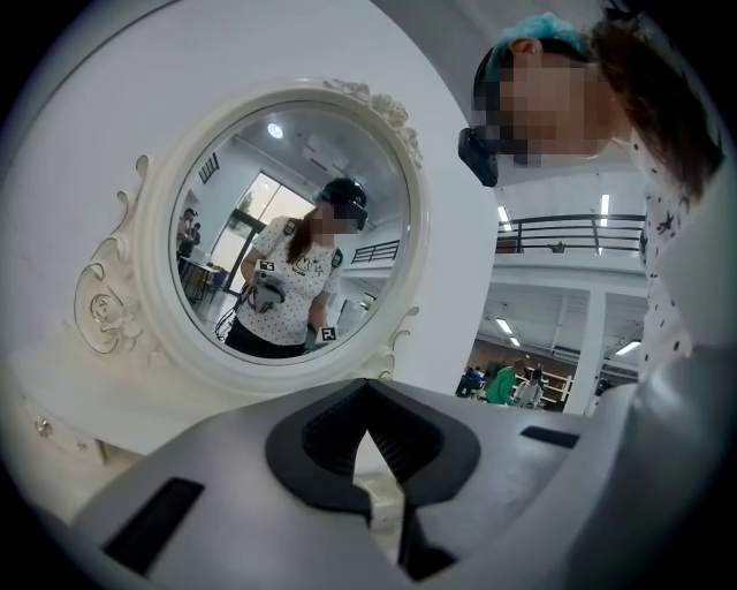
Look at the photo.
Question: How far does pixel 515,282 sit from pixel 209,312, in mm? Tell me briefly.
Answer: The segment joining pixel 209,312 and pixel 515,282 has a length of 3513 millimetres.

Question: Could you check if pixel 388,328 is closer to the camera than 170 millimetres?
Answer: nope

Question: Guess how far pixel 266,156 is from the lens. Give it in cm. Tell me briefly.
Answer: Looking through the camera, pixel 266,156 is about 23.6 centimetres away.

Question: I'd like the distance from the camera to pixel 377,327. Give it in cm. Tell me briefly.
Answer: Measured from the camera, pixel 377,327 is 35.6 centimetres away.

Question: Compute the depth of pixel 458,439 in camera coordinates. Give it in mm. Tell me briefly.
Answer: Pixel 458,439 lies at roughly 44 millimetres from the camera.

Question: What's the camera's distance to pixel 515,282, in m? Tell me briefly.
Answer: The z-distance from the camera to pixel 515,282 is 2.410 metres.

